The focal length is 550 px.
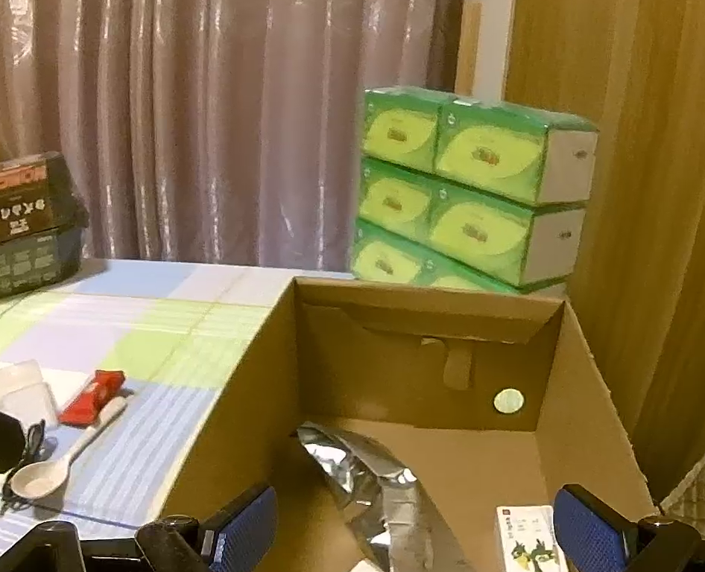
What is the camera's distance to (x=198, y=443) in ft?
0.826

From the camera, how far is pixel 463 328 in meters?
0.417

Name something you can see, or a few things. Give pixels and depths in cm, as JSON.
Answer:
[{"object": "dark green tub", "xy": [15, 224], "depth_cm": 64.2}, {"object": "brown curtain", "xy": [194, 53], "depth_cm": 146.6}]

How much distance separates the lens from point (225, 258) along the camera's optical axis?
168.2 cm

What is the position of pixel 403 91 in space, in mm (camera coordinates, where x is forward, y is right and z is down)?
(614, 54, -225)

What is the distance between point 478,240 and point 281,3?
1181 millimetres

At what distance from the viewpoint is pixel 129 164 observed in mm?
1566

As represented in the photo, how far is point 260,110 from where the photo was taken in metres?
1.543

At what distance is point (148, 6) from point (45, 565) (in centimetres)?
163.2

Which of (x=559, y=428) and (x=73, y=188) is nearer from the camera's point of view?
(x=559, y=428)

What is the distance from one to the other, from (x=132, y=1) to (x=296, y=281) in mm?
1397

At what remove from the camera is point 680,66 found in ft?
1.935

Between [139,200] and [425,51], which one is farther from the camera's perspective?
[139,200]

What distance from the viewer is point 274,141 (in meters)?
1.568

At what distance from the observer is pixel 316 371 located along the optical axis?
45.6 cm

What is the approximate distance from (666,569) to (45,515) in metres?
0.427

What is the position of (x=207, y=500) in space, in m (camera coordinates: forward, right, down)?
(0.255, -0.074, 0.103)

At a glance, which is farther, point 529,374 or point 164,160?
point 164,160
